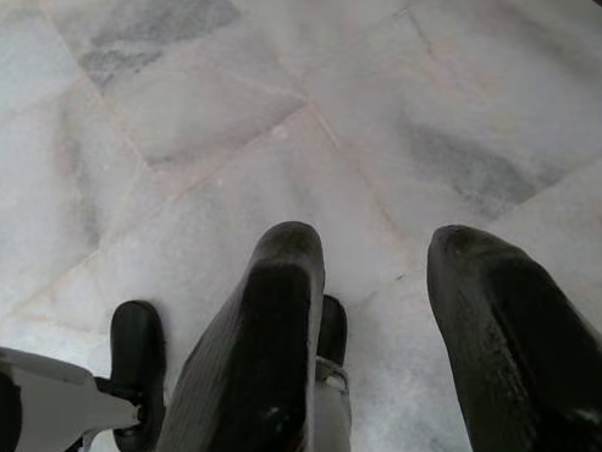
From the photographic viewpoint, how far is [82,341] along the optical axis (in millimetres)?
695

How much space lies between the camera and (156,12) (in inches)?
30.48

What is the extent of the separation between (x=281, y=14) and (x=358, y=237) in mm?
364

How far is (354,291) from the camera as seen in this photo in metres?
0.66

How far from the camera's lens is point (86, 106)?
760mm

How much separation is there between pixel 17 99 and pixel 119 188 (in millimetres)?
244

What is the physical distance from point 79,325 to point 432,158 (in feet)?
1.79

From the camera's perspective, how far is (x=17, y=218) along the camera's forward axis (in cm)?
74.3

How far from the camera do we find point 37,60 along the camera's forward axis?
2.596 feet

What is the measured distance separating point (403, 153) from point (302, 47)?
8.78 inches

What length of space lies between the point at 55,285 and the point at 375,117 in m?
0.52

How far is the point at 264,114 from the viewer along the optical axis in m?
0.72

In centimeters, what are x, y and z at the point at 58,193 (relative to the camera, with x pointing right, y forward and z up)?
(-36.6, 74.0, 4.9)

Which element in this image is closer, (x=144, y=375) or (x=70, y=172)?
(x=144, y=375)

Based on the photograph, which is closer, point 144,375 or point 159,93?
point 144,375

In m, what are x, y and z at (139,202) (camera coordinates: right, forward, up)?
(-0.235, 0.719, 0.035)

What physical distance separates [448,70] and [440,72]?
1.3 centimetres

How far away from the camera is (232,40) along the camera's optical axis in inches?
29.35

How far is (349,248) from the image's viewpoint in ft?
2.20

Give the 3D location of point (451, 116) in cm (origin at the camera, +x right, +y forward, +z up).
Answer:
(21.0, 68.6, 15.4)
